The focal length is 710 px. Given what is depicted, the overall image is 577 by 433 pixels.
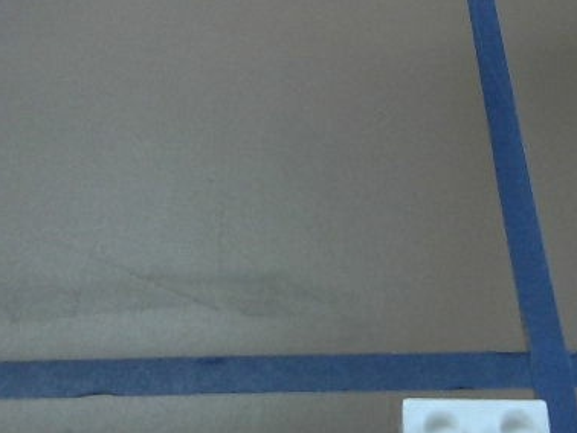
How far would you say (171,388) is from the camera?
185 mm

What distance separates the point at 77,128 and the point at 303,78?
7.6 cm

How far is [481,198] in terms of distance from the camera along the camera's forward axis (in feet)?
0.69

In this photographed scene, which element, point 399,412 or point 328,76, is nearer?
point 399,412

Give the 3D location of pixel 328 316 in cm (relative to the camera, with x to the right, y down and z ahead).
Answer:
(1.1, 2.7, 19.2)

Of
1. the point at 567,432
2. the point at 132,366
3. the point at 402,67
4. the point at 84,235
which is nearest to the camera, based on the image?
the point at 567,432

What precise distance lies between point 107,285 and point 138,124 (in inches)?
2.36

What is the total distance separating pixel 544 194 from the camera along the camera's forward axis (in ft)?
0.68

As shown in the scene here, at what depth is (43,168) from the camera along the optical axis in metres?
0.23

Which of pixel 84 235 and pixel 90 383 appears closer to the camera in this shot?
pixel 90 383

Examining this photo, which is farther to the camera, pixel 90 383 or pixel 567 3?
pixel 567 3

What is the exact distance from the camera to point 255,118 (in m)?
0.23

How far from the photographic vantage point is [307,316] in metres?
0.19

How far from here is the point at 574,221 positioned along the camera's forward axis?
0.662ft

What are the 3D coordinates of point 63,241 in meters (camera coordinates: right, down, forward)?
(-0.065, 0.007, 0.214)

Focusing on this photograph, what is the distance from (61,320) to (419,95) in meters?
0.13

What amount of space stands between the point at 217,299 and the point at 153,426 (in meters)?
0.04

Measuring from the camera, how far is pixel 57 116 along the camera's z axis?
0.24 metres

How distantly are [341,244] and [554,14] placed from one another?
0.13 meters

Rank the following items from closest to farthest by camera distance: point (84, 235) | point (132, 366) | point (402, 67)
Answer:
point (132, 366)
point (84, 235)
point (402, 67)

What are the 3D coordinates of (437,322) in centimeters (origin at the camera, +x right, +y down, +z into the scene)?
(4.0, 2.9, 18.8)

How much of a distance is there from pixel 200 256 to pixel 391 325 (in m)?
0.06

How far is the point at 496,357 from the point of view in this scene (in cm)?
18.1
